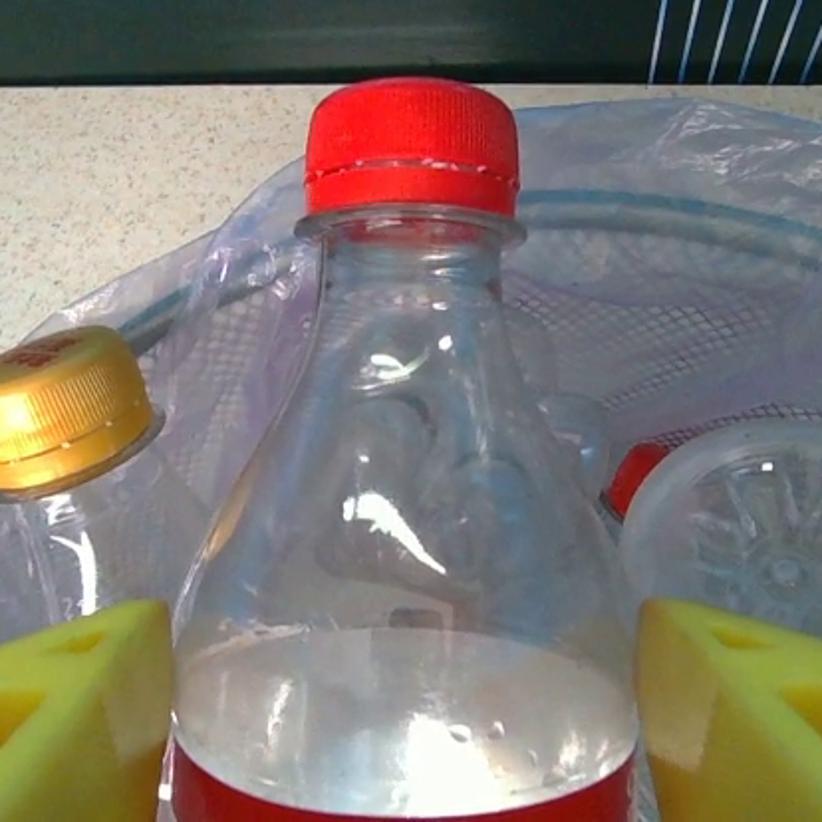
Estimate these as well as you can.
Question: If the red cap @ (398, 137) were slid straight toward the yellow cap @ (44, 413), would it move right or left across the image?
Answer: Left

Question: If a tool must reach the red cap @ (398, 137) from the side facing the yellow cap @ (44, 413), is that right or left, from the camera's view?
Answer: Left

